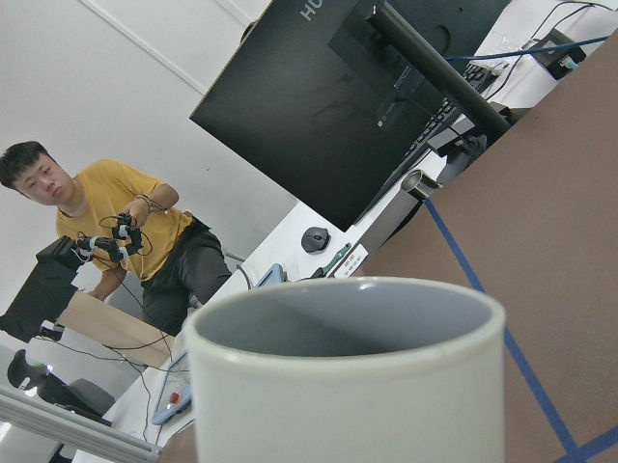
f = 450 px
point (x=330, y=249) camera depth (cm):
109.0
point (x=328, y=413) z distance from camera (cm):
9.4
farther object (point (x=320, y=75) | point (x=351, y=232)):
point (x=351, y=232)
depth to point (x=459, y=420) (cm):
9.9
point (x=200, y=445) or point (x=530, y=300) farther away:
point (x=530, y=300)
